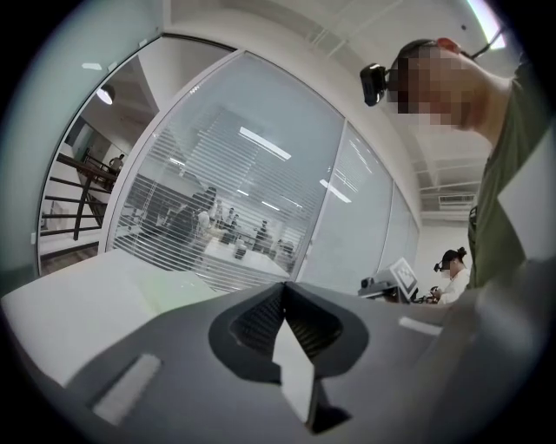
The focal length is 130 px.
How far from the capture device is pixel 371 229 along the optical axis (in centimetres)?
113.6

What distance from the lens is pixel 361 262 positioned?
1087mm

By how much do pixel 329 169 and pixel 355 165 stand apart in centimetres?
36.2

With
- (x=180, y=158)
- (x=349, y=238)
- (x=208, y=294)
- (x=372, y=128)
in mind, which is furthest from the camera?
(x=372, y=128)

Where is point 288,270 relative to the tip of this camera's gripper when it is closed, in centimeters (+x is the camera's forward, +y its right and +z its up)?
(68.7, 5.5, -26.7)

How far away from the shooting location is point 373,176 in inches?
45.61

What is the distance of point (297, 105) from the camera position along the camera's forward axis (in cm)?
78.5

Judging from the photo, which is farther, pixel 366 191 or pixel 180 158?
pixel 366 191

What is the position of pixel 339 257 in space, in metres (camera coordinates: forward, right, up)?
(0.951, 0.471, -0.293)

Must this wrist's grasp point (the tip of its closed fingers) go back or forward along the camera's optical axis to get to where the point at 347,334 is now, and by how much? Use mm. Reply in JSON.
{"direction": "back", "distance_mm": 70}

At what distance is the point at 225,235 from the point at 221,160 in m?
0.394

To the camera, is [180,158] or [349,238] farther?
[349,238]

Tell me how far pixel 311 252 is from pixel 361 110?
1708 millimetres

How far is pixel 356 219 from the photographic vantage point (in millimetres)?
1032

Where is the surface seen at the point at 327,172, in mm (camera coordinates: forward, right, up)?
(893, 351, 350)

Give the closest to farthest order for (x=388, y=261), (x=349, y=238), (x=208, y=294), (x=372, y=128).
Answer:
(x=208, y=294), (x=349, y=238), (x=372, y=128), (x=388, y=261)

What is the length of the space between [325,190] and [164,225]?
3.250ft

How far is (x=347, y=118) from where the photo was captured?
0.990 m

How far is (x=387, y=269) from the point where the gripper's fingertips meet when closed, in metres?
0.213

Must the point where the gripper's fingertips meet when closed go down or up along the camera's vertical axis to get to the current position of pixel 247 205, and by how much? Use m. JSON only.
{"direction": "up", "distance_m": 0.128}

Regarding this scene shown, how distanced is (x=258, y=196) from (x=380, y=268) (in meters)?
1.602

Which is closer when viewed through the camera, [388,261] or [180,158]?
[180,158]

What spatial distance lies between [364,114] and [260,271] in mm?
1960

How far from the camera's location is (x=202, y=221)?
60.3 centimetres

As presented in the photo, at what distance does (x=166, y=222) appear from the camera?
0.527 m

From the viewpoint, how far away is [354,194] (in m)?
1.020

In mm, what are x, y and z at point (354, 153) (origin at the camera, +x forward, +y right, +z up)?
(1030, 688, 615)
